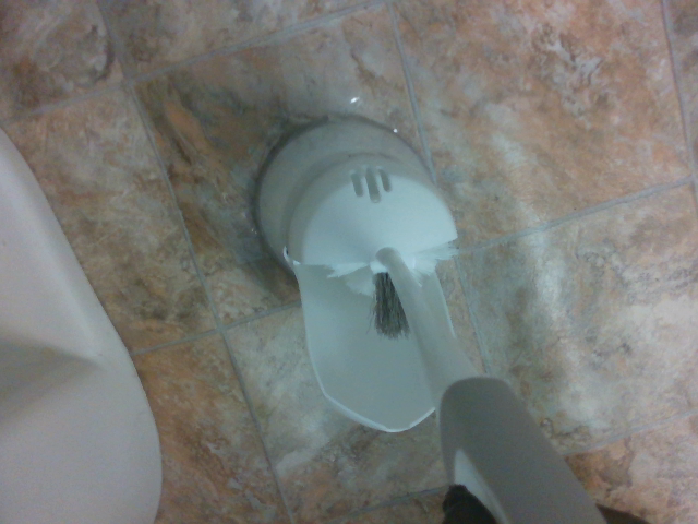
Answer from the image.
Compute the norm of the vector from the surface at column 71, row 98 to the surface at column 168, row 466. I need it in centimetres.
Around 30.6 centimetres
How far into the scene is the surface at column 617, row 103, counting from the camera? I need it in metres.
Around 0.509 metres
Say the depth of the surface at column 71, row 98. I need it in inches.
Around 19.1 inches
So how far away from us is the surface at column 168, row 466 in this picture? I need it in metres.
Around 0.561 metres
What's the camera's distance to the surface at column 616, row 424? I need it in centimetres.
Around 57.0 centimetres
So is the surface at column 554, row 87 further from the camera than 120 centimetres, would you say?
No
